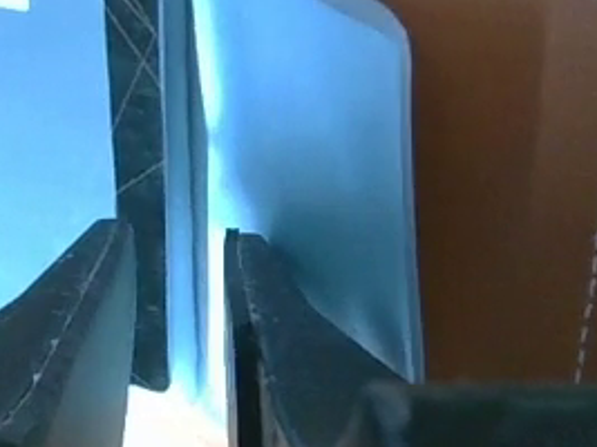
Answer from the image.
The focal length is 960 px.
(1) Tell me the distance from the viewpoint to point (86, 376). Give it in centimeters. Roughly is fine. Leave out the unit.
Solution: 10
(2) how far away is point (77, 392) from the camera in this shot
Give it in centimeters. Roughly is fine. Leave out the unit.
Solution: 10
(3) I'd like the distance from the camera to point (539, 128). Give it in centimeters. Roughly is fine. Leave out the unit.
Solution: 13
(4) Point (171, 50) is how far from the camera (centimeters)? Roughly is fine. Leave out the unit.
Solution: 14
